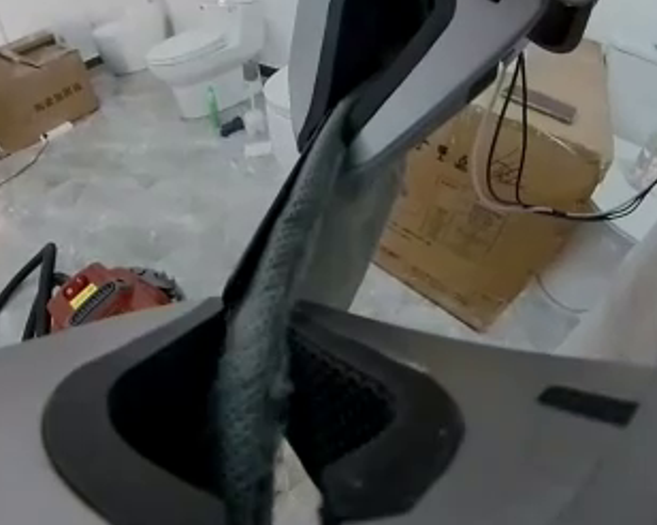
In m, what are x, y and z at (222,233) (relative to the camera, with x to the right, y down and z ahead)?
(-0.398, -0.097, 1.200)

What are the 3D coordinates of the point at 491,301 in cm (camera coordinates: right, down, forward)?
(44.0, 12.2, 91.1)

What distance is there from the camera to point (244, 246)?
117.5cm

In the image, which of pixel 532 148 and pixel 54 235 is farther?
pixel 54 235

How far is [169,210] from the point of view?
1.237m

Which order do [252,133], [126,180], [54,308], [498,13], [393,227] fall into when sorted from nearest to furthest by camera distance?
[498,13] → [54,308] → [393,227] → [126,180] → [252,133]

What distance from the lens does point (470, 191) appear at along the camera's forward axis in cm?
70.5

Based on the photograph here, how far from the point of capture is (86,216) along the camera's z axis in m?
1.169

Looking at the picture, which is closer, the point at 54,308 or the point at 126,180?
the point at 54,308

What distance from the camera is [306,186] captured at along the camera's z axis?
0.105 meters

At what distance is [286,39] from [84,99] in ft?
4.853

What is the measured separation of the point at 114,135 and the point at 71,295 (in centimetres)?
147.7

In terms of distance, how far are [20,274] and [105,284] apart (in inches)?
32.97

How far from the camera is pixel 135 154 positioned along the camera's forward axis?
1430 millimetres

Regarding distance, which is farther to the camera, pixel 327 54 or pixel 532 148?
pixel 532 148

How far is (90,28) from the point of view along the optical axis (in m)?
1.876

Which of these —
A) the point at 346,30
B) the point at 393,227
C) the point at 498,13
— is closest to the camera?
the point at 498,13

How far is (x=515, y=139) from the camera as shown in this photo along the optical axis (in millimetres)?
570

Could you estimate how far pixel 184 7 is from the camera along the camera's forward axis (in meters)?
1.842

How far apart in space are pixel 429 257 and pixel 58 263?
4.344 ft

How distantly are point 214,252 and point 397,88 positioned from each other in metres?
1.133

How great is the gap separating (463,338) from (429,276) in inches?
8.83

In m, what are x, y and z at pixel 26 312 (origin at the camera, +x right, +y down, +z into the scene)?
(-1.037, 0.275, 0.887)
